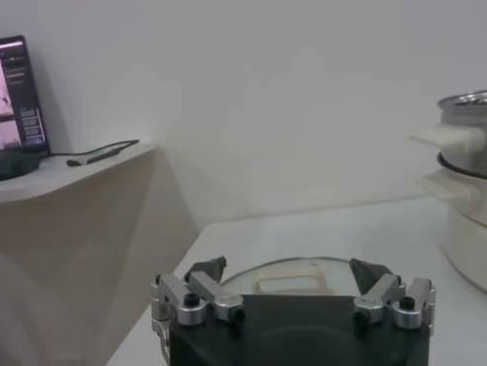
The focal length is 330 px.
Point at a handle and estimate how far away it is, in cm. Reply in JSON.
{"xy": [456, 138], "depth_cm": 34.0}
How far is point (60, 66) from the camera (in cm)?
70.1
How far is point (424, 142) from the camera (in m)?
0.38
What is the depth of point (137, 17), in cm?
66.0
